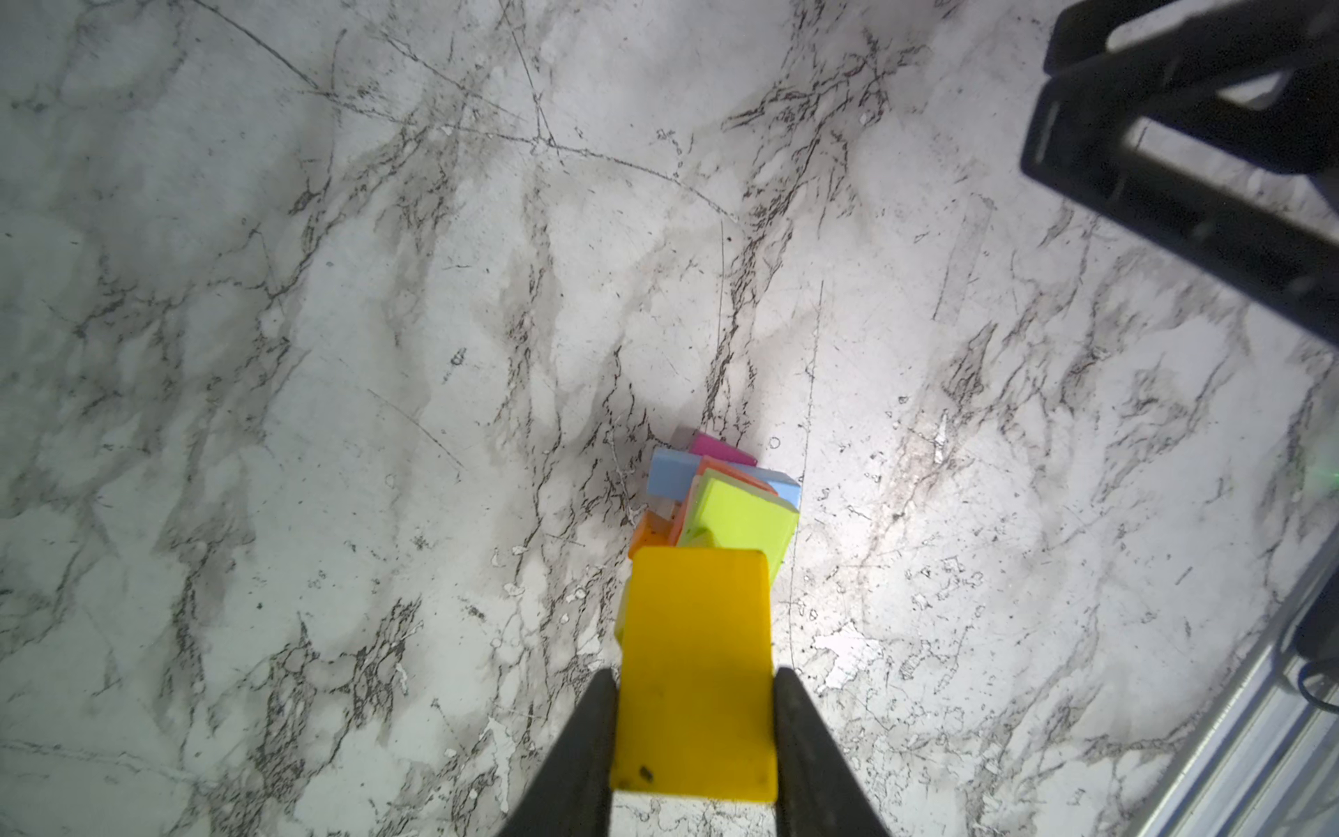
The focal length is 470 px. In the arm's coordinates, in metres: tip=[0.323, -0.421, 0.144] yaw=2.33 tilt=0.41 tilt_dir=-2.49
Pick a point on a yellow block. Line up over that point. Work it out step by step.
Yellow block: at (694, 653)
Where the gripper would land: (685, 700)
Error right in the picture: about 0.002 m
Error up in the picture: about 0.011 m
Picture right, in the arm's axes = (cos(yaw), sin(yaw)) = (cos(2.33), sin(2.33)) = (-0.688, 0.725)
Picture up, in the arm's axes = (-sin(yaw), cos(yaw)) = (-0.725, -0.688)
Move = error right * picture right + error up * picture up = 0.002 * (-0.688, 0.725) + 0.011 * (-0.725, -0.688) = (-0.009, -0.006) m
Target = tip + move = (0.323, -0.421) + (-0.009, -0.006) = (0.314, -0.427) m
Distance to move = sqrt((-0.009)^2 + (-0.006)^2) = 0.011 m
Lined up before moving (within 0.02 m)? 0.011 < 0.02, so yes
